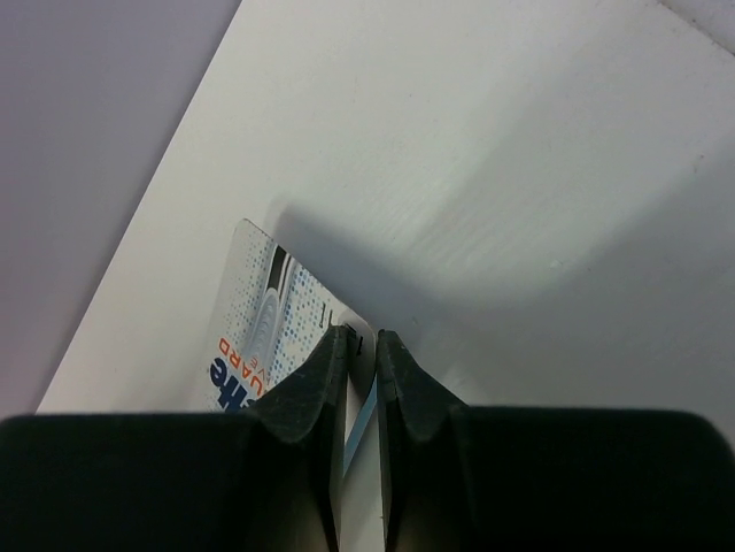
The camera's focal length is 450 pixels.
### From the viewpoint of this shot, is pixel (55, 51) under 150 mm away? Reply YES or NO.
NO

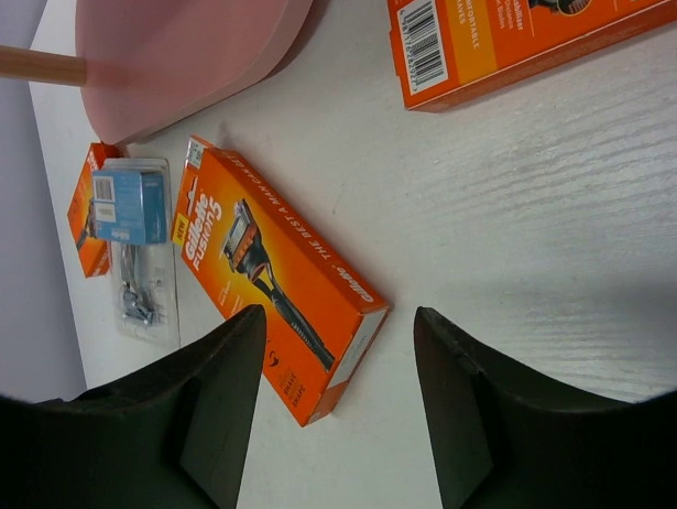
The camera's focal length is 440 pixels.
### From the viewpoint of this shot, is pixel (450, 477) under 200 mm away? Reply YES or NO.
YES

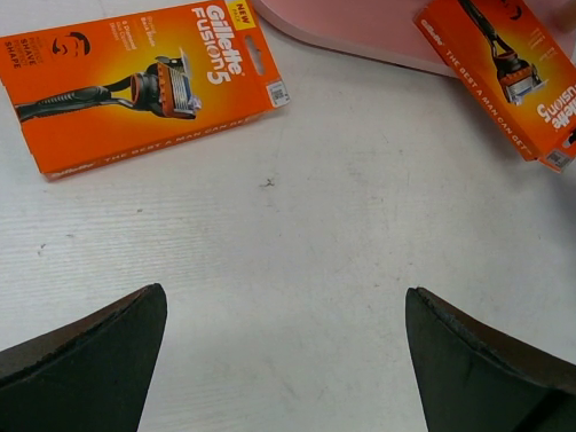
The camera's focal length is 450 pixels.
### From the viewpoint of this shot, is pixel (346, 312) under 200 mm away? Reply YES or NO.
NO

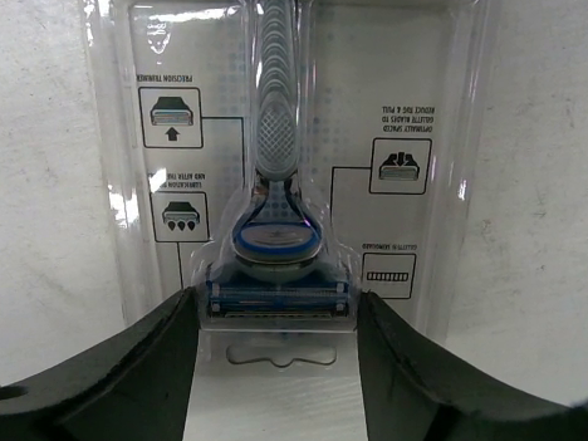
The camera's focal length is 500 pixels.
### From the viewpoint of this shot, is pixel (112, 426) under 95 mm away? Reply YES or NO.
YES

